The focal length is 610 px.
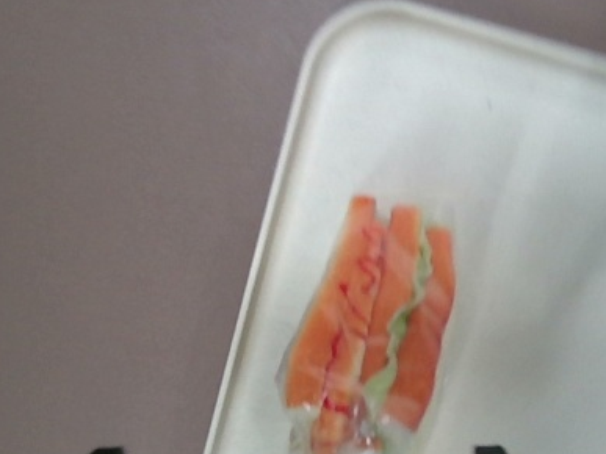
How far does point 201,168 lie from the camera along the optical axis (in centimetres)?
27.3

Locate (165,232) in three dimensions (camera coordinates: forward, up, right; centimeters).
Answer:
(28.1, -0.3, -6.3)

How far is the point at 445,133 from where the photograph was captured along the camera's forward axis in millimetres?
250

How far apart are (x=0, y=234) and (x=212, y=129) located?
11.6 cm

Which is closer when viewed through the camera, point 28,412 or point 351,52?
point 351,52

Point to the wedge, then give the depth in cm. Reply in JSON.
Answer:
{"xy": [375, 342], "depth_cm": 24.7}

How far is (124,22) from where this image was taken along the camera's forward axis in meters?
0.268

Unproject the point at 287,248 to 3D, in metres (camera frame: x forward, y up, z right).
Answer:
(0.268, -0.009, -0.007)

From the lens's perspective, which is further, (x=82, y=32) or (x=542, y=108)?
(x=82, y=32)

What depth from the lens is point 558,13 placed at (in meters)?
0.238

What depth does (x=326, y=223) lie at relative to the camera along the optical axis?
264 mm

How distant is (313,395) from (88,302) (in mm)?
120

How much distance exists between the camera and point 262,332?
27.7cm

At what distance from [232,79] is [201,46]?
19mm

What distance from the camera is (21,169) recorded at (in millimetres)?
287

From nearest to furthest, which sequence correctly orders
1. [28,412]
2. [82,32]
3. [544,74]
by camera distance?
1. [544,74]
2. [82,32]
3. [28,412]

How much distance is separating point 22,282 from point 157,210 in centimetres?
7.8

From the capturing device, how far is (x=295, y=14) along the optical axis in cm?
25.6
